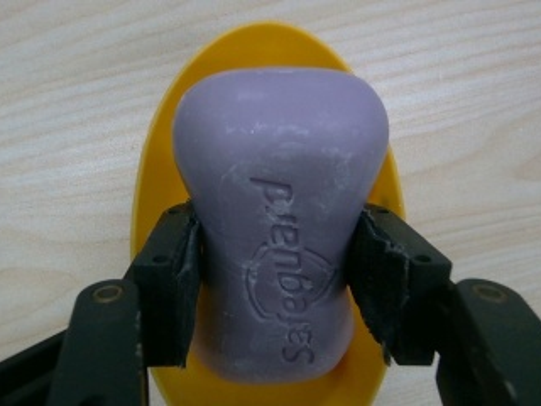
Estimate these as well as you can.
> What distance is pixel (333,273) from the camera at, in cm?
In camera coordinates, pixel (333,273) has a depth of 8.6 cm.
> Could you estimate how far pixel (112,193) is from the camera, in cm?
Pixel (112,193) sits 14.9 cm from the camera.
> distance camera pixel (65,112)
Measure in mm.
Measured from the camera, pixel (65,112) is 148 mm away.
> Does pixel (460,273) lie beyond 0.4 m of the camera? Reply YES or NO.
NO
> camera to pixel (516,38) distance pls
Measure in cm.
Along the camera's viewing axis, pixel (516,38) is 18.3 cm out.
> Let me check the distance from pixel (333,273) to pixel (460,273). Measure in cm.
The 3D distance between pixel (333,273) and pixel (460,273) comes to 11.1 cm.
